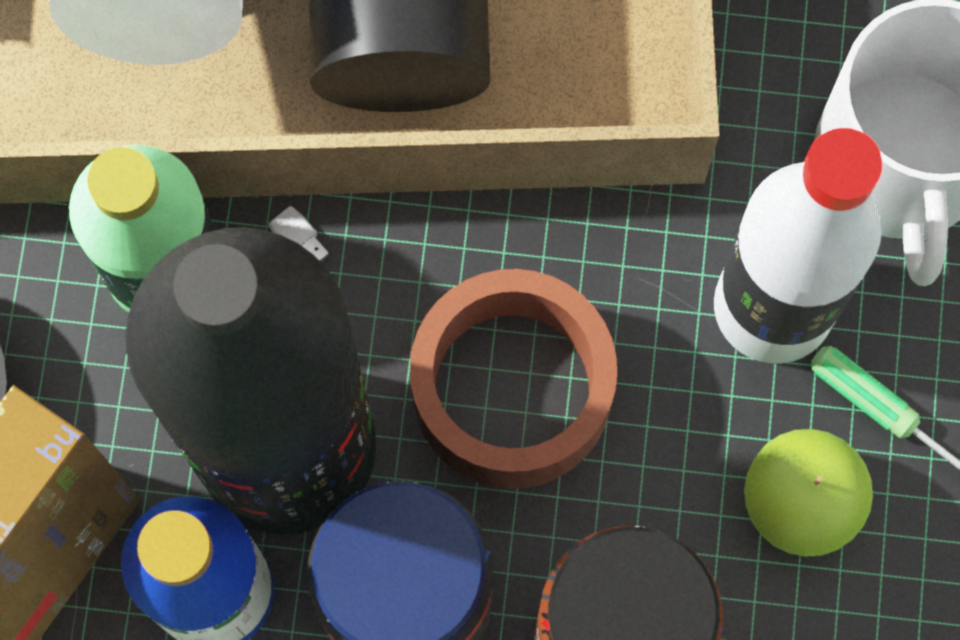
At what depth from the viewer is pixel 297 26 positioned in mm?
1183

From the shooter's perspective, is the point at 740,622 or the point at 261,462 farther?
the point at 740,622

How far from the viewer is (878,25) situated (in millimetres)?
1084

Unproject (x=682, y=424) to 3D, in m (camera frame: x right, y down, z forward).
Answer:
(0.099, 0.051, 1.136)

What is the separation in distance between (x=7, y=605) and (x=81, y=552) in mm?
69

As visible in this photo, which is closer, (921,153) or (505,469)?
(505,469)

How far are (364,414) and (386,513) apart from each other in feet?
0.15

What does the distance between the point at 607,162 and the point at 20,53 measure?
306 mm

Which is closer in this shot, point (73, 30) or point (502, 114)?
point (73, 30)

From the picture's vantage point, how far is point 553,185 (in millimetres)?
1162

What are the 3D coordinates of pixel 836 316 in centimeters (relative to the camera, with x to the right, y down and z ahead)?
(16.7, -0.2, 108.3)

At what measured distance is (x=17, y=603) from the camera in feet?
3.39

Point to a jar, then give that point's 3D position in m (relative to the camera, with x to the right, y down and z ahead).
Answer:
[401, 567], at (-0.034, 0.108, 1.007)

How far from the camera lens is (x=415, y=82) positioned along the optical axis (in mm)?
1130

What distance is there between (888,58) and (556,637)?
0.36m

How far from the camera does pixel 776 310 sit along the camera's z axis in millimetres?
1049

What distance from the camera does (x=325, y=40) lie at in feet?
3.63

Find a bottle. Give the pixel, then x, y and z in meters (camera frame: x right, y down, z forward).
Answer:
(255, 376), at (-0.084, 0.021, 0.870)

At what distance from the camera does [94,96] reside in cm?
117.4
